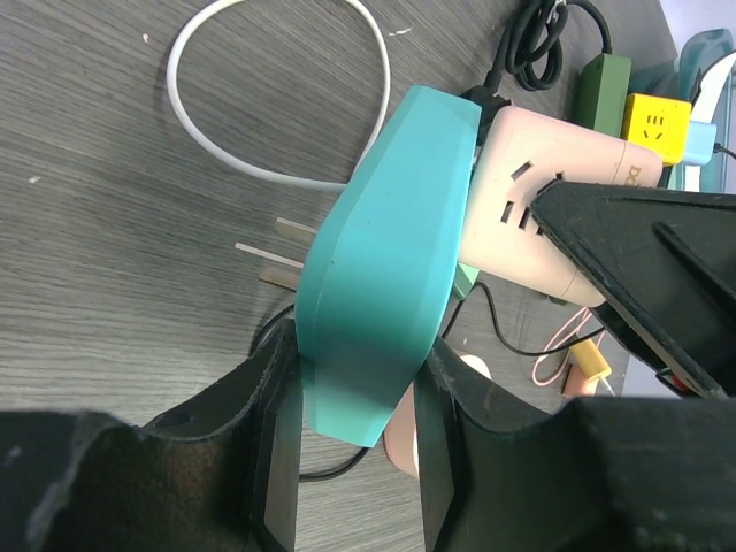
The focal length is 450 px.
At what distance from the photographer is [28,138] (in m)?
0.161

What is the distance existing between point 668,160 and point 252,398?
1.601 feet

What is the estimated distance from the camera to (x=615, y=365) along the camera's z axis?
2.323 feet

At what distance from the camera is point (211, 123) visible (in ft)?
0.678

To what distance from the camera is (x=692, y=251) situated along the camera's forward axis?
133mm

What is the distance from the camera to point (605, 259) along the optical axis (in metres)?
0.138

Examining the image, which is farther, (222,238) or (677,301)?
(222,238)

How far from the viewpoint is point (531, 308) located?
46.6 centimetres

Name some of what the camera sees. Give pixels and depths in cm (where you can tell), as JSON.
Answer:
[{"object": "white cable", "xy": [276, 177]}, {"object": "strip", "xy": [385, 265], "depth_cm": 9.3}]

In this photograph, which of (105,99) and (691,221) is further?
(105,99)

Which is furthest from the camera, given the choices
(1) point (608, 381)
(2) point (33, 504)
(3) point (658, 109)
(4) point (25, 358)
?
(1) point (608, 381)

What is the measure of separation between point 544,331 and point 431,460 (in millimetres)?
437

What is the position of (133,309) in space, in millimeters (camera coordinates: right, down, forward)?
(-102, 14, 195)

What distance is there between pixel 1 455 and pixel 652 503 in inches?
1.78

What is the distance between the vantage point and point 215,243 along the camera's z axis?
0.217 m

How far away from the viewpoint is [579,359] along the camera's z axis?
52.1 centimetres

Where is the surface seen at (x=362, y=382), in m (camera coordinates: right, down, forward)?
(-0.002, 0.026, 0.114)

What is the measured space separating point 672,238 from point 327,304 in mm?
108
